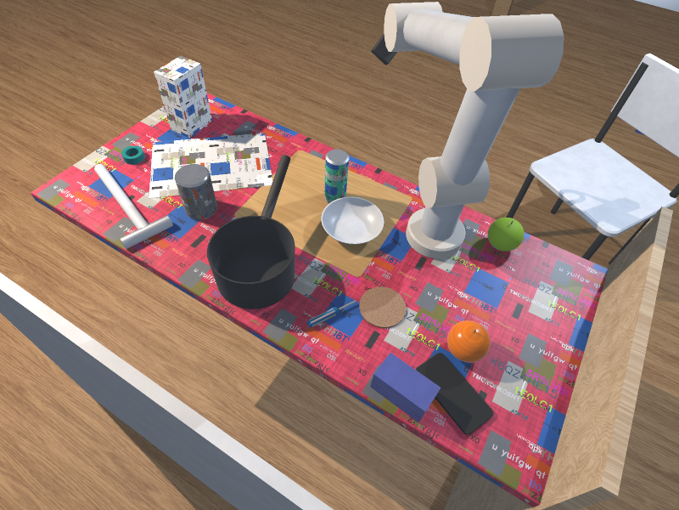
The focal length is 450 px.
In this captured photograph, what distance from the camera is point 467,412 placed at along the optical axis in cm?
78.4

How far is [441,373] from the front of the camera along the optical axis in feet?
2.709

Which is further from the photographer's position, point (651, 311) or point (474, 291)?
point (474, 291)

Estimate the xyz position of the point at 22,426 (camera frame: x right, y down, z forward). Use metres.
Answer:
(-1.111, 0.599, 1.564)

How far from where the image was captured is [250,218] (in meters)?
0.925

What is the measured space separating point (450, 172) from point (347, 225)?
0.291 meters

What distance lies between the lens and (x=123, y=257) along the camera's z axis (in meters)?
2.027

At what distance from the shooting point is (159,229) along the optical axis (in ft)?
3.255

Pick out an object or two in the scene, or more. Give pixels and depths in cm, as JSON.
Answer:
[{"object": "coaster", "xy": [382, 307], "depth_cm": 91.1}, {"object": "can", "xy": [196, 191], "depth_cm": 96.3}]

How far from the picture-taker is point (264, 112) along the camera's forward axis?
2740 mm

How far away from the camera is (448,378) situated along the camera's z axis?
82.0 cm

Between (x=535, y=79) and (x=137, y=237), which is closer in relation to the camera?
(x=535, y=79)

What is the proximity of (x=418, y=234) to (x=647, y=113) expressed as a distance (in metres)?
1.378

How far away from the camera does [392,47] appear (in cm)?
101.8

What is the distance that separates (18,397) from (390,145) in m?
2.111

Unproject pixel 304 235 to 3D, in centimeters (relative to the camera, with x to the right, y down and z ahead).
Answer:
(-8.1, -4.6, 102.2)

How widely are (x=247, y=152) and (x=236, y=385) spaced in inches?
36.57

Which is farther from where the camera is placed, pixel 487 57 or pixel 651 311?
pixel 651 311
